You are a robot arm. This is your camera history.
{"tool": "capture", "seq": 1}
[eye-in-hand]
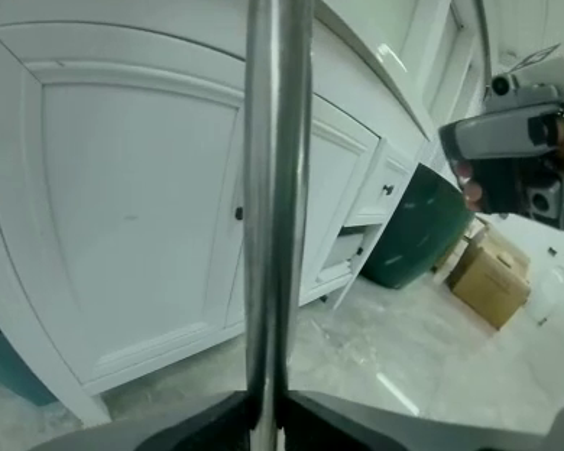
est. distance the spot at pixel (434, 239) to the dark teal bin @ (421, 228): 0.097 metres
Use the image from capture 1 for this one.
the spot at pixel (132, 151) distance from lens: 0.181 metres
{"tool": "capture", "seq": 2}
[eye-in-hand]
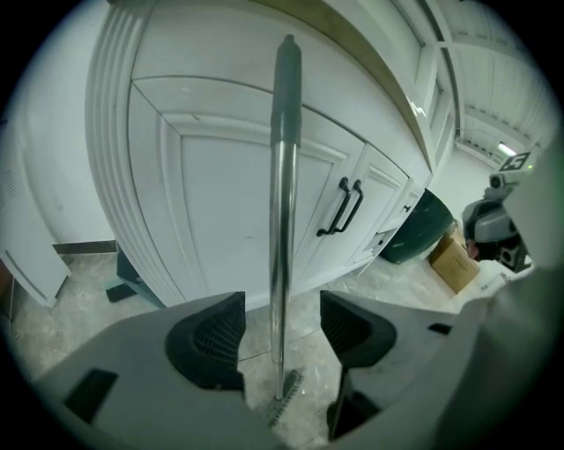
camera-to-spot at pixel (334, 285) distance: 0.729 metres
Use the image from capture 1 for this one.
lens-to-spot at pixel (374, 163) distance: 0.496 metres
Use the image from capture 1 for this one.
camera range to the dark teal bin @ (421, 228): 1.004 metres
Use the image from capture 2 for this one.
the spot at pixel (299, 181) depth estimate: 0.170 metres
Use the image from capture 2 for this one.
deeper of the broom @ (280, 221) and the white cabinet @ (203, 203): the white cabinet
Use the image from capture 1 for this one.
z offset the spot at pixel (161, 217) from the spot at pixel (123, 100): 0.073 metres
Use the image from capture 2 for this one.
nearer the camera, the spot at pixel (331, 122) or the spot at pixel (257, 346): the spot at pixel (331, 122)
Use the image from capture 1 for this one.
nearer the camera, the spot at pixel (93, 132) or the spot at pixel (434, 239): the spot at pixel (93, 132)
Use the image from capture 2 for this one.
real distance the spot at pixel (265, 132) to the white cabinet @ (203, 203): 0.098 metres
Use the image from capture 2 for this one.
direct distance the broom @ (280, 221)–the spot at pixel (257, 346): 0.577 metres
